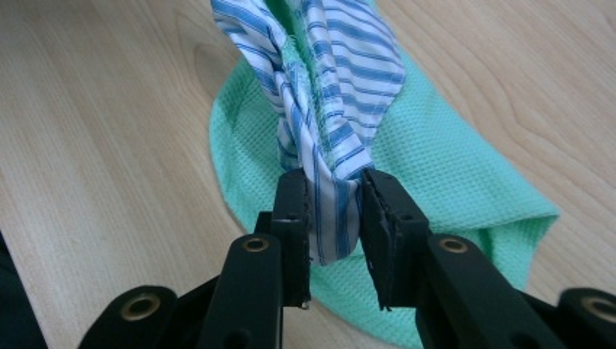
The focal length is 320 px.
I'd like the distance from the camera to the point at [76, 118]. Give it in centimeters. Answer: It's roughly 16.6 cm from the lens.
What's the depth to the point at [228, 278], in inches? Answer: Looks like 2.4 in.
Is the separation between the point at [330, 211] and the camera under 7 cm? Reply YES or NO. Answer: NO.
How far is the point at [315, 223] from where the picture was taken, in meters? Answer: 0.097 m.
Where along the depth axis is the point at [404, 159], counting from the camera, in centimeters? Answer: Approximately 15.0 cm.
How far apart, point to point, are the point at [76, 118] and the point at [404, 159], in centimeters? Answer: Around 17.1 cm, point to point.
